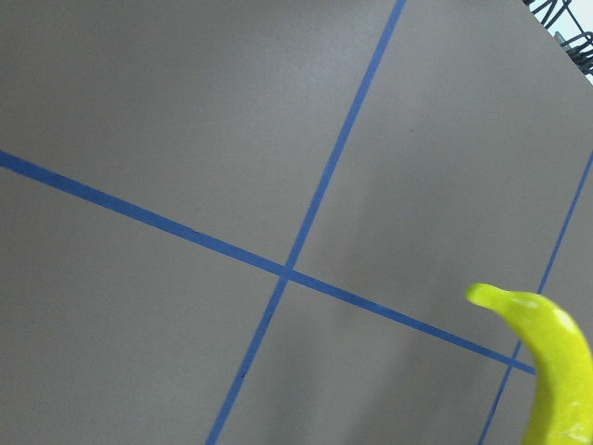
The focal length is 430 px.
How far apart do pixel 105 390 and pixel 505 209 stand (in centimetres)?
48.6

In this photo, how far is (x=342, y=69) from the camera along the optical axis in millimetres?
401

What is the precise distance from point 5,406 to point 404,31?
470 millimetres

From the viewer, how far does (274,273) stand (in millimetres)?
397

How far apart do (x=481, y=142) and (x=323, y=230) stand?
9.20 inches

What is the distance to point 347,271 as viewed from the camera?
1.435 ft

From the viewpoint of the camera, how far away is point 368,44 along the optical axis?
411 mm

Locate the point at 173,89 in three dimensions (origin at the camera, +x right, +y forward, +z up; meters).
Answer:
(-0.095, 0.332, 0.104)

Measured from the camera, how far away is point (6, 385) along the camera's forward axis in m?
0.31

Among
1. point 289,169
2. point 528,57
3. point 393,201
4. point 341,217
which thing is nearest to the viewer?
point 289,169

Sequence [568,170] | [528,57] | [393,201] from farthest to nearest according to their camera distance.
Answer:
[568,170] → [528,57] → [393,201]

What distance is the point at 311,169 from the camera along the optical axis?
1.315 feet

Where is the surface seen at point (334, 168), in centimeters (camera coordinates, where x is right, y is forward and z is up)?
(3.6, 41.2, 5.4)

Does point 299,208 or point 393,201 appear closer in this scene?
point 299,208

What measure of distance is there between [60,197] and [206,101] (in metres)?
0.13

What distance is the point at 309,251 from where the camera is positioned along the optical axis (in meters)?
0.41

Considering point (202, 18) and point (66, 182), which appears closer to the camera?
point (66, 182)

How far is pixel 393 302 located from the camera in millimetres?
474

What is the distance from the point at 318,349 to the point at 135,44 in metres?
0.32

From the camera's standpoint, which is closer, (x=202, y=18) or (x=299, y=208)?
(x=202, y=18)

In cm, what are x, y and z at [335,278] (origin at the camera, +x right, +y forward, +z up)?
(4.0, 43.2, -5.4)

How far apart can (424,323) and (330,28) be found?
0.34 meters

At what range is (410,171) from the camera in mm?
458
